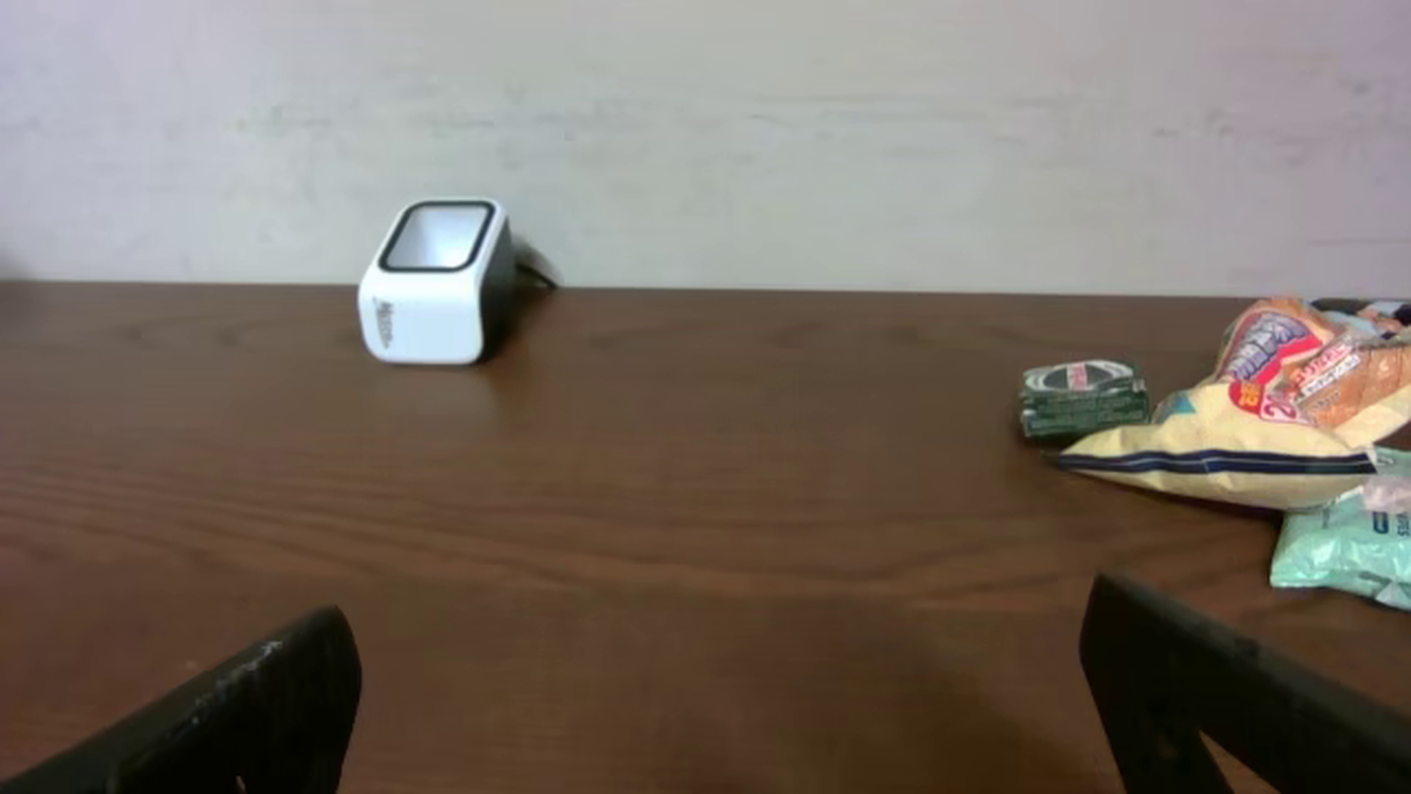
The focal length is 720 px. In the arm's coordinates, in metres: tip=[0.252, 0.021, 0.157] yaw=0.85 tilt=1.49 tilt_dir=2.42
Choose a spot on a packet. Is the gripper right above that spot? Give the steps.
Packet: pixel (1345, 541)
Spot straight below the gripper: below the image
Error right in the image ≈ 0.278 m
Error up in the image ≈ 0.174 m
Image right, in the arm's axes = (cos(yaw), sin(yaw)) = (cos(0.85), sin(0.85)) = (0.660, 0.751)
Image up, in the arm's axes = (-sin(yaw), cos(yaw)) = (-0.751, 0.660)
Move = error right * image right + error up * image up = 0.278 * (0.660, 0.751) + 0.174 * (-0.751, 0.660) = (0.053, 0.324) m
Target = tip + move = (0.252, 0.021) + (0.053, 0.324) = (0.305, 0.345) m
Distance to move = sqrt(0.053^2 + 0.324^2) = 0.328 m
Lined up (within 0.02 m)? 0.328 >= 0.02, so no
